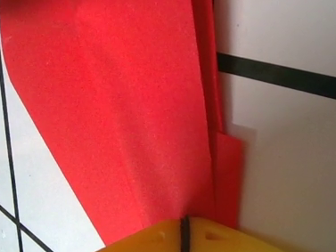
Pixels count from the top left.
Tell me the distance from the viewpoint to the long strip @ <117, 69>. A rough figure will do. Answer in a sentence.
Answer: It's about 91 mm away.
Tell me the distance from the viewpoint to the point at <153, 189>. A rough figure will do. Answer in a sentence.
Answer: It's about 95 mm away.
Tell me the distance from the viewpoint to the point at <232, 160>. A rough figure will do. Answer in a sentence.
Answer: It's about 80 mm away.
Tell me the distance from the viewpoint to the point at <174, 228>. A rough figure will do. Answer in a sentence.
Answer: It's about 84 mm away.
Tell me the distance from the viewpoint to the point at <213, 136>. A rough figure will do. Answer in a sentence.
Answer: It's about 80 mm away.
Tell me the distance from the viewpoint to the point at <292, 242>. A rough figure will do. Answer in a sentence.
Answer: It's about 77 mm away.
Estimate the true distance between the point at <31, 28> and the long strip @ <117, 69>. A rough figure will do. Answer in a sentence.
Answer: I get 43 mm.
How far does the camera sit from the point at <31, 28>? A rough figure will do. Tell me briefly.
Answer: Somewhere near 115 mm.
